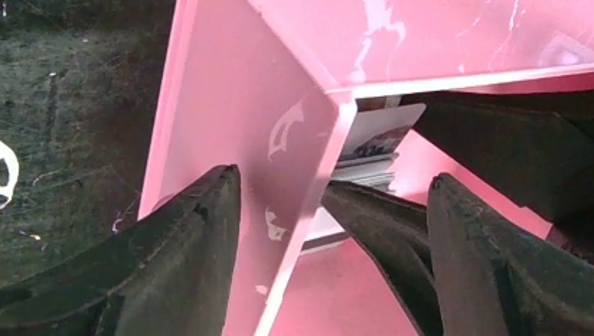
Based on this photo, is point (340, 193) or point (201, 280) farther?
point (340, 193)

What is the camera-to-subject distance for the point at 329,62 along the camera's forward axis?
5.01 inches

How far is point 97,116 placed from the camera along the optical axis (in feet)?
0.610

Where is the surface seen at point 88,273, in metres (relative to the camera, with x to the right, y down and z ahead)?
(-0.028, 0.014, 0.087)

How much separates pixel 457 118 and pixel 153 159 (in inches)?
4.25

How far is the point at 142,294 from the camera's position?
81mm

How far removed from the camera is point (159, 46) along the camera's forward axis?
179mm

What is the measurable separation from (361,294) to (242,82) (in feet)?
0.516

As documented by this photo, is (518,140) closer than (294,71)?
No

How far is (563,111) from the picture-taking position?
0.642 feet

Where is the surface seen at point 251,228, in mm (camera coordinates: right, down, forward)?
(-10, 14, 148)

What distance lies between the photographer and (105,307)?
0.239ft

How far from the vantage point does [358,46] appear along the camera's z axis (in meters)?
0.136

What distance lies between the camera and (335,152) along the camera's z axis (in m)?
0.122

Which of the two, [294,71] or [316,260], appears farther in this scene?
[316,260]

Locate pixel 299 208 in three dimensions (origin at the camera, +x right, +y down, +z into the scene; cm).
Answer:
(0.1, 0.8, 13.1)

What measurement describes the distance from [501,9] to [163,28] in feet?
0.327

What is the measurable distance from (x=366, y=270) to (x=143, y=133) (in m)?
0.132

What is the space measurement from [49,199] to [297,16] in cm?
10.7

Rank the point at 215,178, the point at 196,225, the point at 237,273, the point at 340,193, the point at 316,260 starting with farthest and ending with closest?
the point at 316,260 → the point at 340,193 → the point at 237,273 → the point at 215,178 → the point at 196,225

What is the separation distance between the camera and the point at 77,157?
0.193 metres

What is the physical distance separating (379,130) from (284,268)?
0.105 meters

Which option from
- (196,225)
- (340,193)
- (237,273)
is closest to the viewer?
(196,225)
